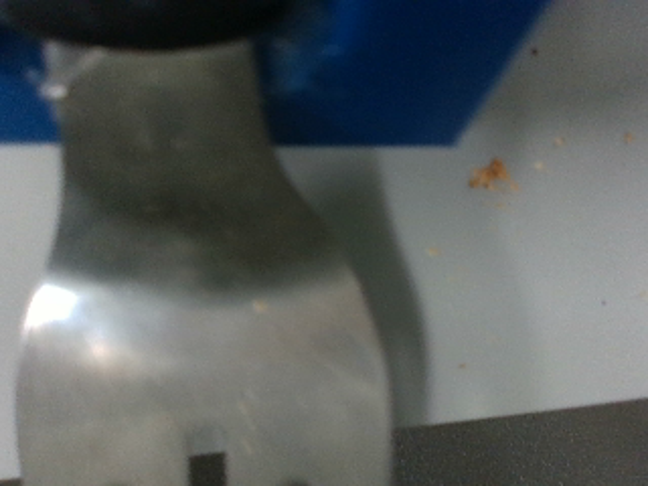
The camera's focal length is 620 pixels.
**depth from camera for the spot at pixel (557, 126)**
Roughly 3.2 inches.

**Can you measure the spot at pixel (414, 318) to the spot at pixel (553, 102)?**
Roughly 1.4 inches.

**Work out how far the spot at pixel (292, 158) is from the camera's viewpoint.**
Roughly 3.2 inches.

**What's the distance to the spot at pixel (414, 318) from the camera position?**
Roughly 3.6 inches.

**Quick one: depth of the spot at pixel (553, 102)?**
Roughly 3.2 inches.

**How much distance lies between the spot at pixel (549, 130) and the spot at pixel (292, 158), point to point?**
Roughly 1.3 inches.

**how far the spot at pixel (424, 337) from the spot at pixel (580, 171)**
Roughly 1.3 inches.

